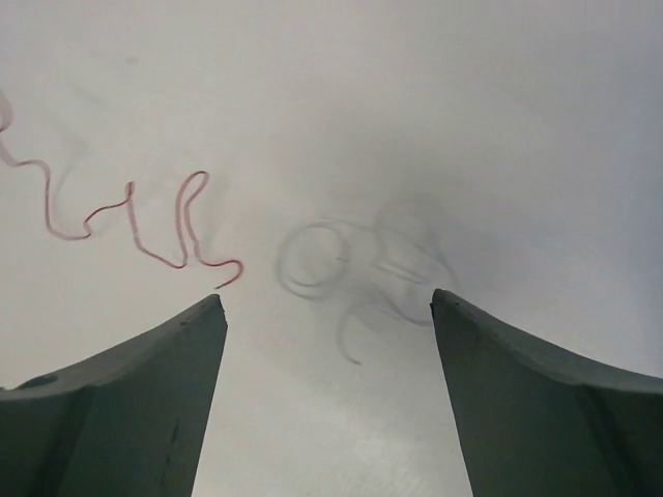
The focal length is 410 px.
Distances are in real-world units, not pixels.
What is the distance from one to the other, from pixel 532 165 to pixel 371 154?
9.1cm

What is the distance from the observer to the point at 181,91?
11.26 inches

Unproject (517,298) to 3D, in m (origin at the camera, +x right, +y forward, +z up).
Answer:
(0.101, 0.220, -0.024)

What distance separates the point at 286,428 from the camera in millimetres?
248

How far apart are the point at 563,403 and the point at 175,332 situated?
0.088 m

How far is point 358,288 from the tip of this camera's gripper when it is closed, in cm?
9.5

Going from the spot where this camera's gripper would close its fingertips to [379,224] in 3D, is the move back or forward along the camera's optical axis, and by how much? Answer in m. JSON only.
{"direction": "forward", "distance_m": 0.093}

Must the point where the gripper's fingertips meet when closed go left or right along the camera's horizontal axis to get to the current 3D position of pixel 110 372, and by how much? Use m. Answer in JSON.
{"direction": "left", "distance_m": 0.043}

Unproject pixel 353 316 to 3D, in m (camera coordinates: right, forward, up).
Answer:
(0.013, 0.242, -0.037)

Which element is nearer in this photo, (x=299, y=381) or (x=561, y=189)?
(x=561, y=189)

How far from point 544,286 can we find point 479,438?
137 millimetres

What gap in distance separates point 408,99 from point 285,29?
0.327ft

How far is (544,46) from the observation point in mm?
226

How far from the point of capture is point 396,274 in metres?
0.238

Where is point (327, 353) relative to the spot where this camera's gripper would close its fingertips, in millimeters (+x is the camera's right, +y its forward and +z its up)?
(-2, 95, -43)

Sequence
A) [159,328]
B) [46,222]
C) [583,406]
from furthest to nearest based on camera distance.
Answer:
[46,222], [159,328], [583,406]

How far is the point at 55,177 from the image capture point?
310 mm

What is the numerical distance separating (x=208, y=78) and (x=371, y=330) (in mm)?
205

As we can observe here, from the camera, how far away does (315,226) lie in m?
0.253

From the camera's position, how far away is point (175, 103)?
0.941 feet

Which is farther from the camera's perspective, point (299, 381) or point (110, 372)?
point (299, 381)

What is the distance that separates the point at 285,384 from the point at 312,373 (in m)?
0.019

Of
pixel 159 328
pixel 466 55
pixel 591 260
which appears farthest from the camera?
pixel 466 55

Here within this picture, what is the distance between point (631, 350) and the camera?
0.204 meters

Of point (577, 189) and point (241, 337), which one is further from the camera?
point (241, 337)

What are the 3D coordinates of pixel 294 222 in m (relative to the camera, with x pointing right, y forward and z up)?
(-0.024, 0.256, 0.020)

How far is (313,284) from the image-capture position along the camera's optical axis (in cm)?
25.0
